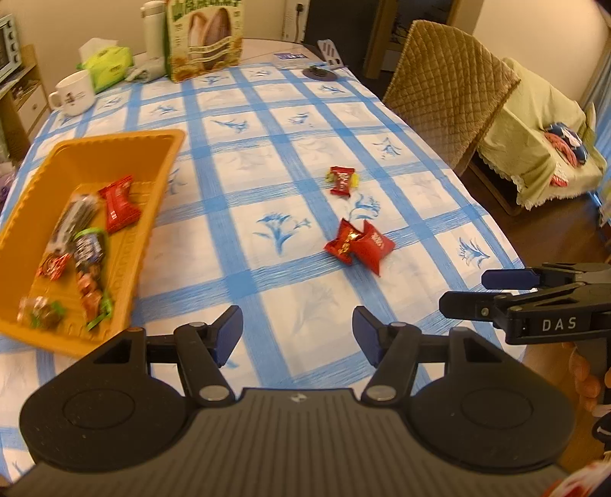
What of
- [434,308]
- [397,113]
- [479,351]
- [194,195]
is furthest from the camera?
[397,113]

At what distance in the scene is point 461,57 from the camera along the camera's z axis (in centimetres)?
64.7

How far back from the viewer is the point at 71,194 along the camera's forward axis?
0.307 metres

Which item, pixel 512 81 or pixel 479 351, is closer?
pixel 479 351

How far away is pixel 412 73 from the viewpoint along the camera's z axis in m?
0.824

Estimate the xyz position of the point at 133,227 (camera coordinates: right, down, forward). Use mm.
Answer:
(-191, -16, 292)

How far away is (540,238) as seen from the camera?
1485 mm

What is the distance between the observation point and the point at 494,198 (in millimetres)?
1630

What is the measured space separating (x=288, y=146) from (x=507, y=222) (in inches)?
70.28

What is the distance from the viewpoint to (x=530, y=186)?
1347 mm

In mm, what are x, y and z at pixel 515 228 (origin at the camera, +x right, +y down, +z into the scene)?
(1449, -85, 1495)

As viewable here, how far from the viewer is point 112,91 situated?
49.9cm

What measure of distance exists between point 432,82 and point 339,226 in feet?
2.651

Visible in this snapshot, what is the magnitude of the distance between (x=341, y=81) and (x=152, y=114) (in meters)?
0.434

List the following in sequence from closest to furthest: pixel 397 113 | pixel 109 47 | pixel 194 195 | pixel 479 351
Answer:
pixel 479 351 → pixel 194 195 → pixel 109 47 → pixel 397 113

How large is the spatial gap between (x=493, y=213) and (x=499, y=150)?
43.8 centimetres

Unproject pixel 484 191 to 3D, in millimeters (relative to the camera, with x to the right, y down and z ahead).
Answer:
(1303, -351, 1664)

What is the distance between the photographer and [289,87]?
54.3 centimetres

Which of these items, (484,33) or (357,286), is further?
(484,33)

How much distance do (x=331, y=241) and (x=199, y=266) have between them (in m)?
0.141

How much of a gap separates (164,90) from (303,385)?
597 mm

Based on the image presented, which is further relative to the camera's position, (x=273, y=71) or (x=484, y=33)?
(x=484, y=33)

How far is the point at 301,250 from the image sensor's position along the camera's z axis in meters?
0.305
